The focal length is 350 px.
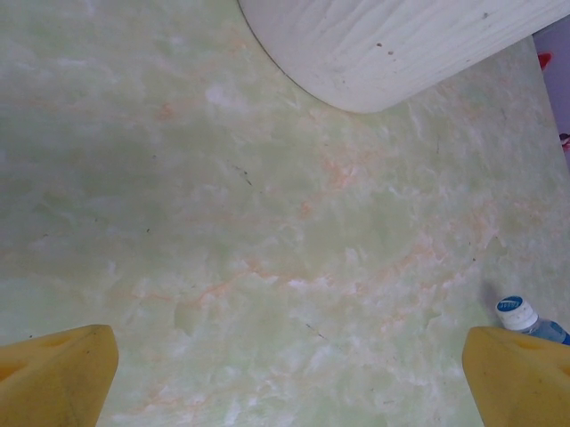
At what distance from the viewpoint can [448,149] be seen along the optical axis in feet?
1.321

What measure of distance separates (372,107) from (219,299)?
220 millimetres

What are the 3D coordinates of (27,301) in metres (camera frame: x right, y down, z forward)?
(-0.127, 0.043, 0.171)

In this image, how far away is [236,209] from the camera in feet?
0.795

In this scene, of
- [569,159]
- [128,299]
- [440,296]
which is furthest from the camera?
[569,159]

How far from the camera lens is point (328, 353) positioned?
0.255m

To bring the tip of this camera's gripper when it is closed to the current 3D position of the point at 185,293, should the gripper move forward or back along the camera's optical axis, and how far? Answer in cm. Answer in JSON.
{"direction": "forward", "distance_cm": 11.6}

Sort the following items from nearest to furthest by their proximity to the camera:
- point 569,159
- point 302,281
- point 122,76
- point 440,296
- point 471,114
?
1. point 122,76
2. point 302,281
3. point 440,296
4. point 471,114
5. point 569,159

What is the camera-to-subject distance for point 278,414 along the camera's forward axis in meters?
0.224

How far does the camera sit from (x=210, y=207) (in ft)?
0.764

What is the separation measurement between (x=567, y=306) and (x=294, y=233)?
44.5 centimetres

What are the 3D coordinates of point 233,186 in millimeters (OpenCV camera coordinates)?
(-36, -19, 246)

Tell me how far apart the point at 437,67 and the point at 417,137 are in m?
0.121

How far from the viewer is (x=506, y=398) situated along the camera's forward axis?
77 millimetres

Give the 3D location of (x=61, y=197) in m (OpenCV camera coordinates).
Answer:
(-0.121, -0.008, 0.189)

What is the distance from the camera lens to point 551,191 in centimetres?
53.0

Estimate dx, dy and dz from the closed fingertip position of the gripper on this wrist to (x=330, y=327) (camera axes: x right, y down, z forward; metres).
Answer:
(0.033, 0.056, 0.166)

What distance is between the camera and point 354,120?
1.077ft

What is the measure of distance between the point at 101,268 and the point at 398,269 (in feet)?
0.780

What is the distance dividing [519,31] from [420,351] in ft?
0.839

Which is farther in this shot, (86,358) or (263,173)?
(263,173)

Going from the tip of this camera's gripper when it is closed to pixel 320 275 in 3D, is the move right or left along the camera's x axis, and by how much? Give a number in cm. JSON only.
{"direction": "right", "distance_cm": 2.6}

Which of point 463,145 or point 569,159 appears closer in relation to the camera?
point 463,145

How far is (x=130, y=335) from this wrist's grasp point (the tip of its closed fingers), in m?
0.134

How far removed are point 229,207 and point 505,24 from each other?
0.702 feet

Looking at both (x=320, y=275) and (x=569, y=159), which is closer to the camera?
(x=320, y=275)

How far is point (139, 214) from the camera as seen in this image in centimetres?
20.8
